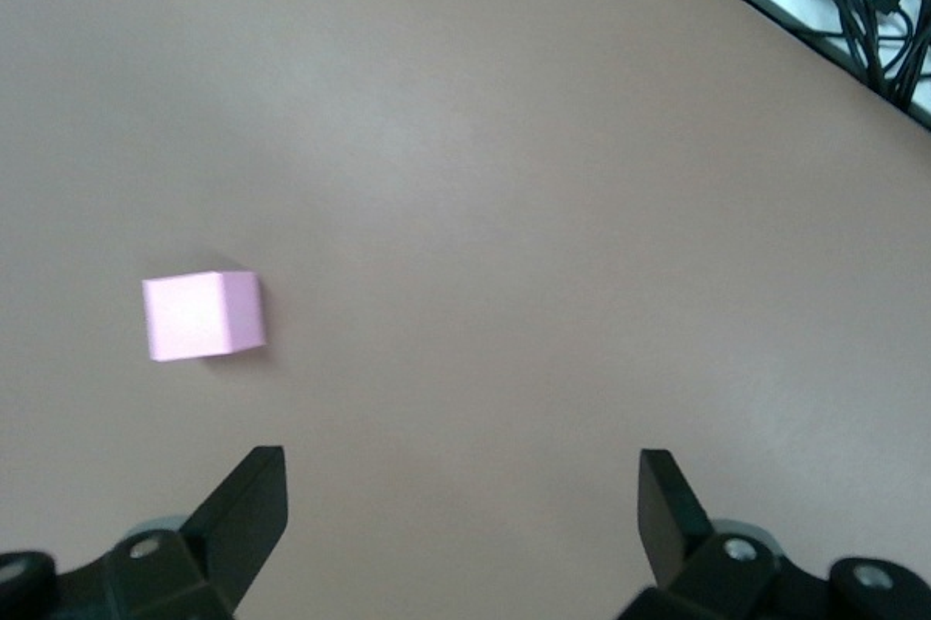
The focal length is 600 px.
the pink block @ [201, 313] left-right relation to gripper = Left
